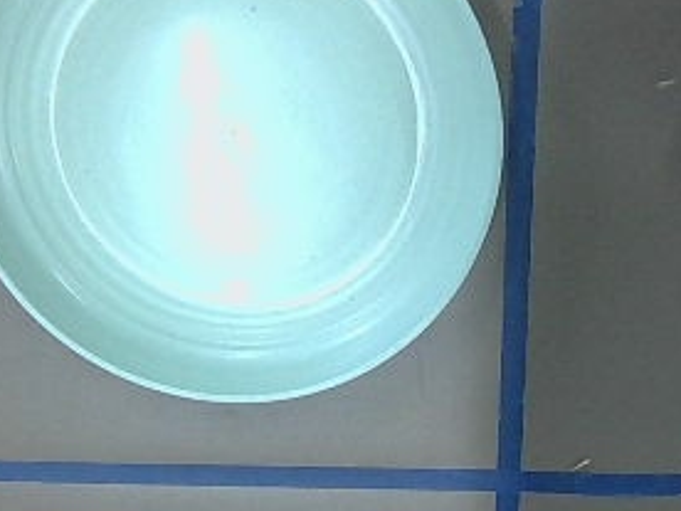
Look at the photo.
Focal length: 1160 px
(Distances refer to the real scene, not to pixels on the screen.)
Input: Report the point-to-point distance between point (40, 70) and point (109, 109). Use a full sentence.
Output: The segment joining point (40, 70) and point (109, 109) has a length of 2.8 cm.
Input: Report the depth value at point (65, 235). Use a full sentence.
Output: Point (65, 235) sits 43.9 cm from the camera.
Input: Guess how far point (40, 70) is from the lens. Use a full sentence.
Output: The camera sees point (40, 70) at a depth of 42.2 cm.
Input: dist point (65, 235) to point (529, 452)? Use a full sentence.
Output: From point (65, 235) to point (529, 452) it is 20.1 cm.
